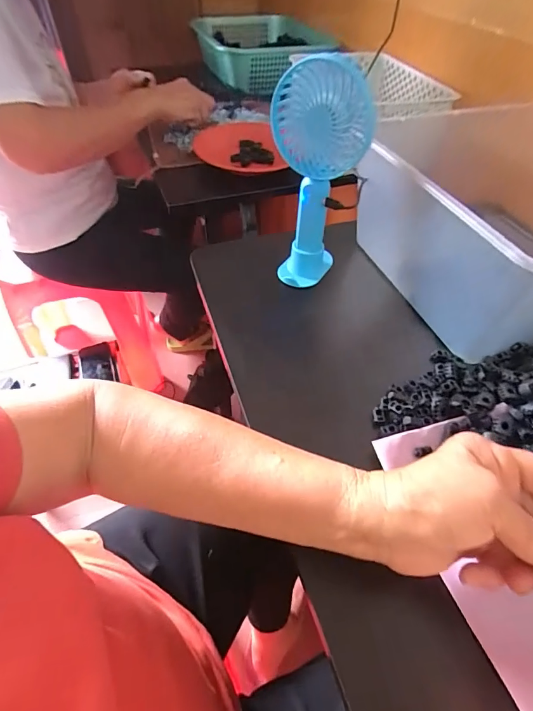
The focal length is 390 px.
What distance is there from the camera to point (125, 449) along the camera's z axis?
0.274 metres

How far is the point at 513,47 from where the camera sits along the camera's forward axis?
2.278 ft

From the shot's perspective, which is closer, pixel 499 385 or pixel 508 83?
pixel 499 385

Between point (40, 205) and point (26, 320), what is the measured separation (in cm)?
38.4

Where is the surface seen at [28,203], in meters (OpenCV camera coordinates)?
(-0.465, -0.297, 0.754)

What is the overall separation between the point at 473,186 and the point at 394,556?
0.559 m

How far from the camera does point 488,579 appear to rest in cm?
22.9

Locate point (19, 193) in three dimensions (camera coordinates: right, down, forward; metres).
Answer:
(-0.471, -0.310, 0.738)

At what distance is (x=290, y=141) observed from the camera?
1.320 feet

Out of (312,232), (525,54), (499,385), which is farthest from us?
(525,54)

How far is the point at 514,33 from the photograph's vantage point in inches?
26.47

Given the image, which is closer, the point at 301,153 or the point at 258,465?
the point at 258,465

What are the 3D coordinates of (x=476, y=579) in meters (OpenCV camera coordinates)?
(0.125, 0.133, 0.230)

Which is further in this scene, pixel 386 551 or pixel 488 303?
pixel 488 303

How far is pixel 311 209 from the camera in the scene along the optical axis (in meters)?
0.436

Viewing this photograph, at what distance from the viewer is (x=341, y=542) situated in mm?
236

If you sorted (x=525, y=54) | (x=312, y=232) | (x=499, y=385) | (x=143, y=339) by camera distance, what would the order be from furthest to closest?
(x=143, y=339) → (x=525, y=54) → (x=312, y=232) → (x=499, y=385)

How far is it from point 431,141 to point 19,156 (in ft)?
1.953

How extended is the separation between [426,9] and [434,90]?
0.124 m

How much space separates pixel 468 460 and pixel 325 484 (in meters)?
0.085

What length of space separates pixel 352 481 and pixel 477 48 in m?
0.870

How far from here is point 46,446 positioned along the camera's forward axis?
0.866 feet

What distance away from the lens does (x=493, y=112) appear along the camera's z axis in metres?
0.488
